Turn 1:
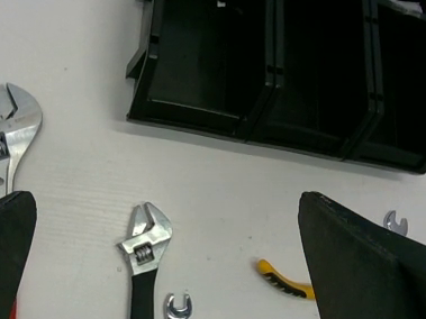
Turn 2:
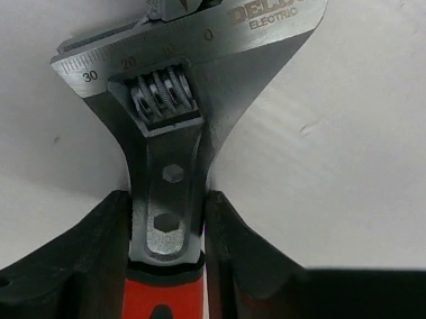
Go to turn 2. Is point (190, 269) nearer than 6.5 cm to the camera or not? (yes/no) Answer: No
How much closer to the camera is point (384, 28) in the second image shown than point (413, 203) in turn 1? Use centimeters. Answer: 42.2 cm
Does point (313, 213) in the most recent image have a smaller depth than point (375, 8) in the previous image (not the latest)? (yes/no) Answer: Yes
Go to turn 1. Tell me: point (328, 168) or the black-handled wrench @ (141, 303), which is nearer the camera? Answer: The black-handled wrench @ (141, 303)
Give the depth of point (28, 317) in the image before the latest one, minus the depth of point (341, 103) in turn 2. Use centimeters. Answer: 19.3 cm
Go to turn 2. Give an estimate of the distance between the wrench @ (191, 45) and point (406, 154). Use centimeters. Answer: Approx. 9.1 cm
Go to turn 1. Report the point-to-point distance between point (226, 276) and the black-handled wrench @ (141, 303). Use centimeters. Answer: Approx. 8.9 cm
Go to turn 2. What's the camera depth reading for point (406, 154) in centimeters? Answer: Approx. 15.6 cm
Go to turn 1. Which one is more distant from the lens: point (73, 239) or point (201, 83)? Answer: Point (201, 83)
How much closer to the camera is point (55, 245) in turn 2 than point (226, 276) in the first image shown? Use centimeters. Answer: 32.5 cm
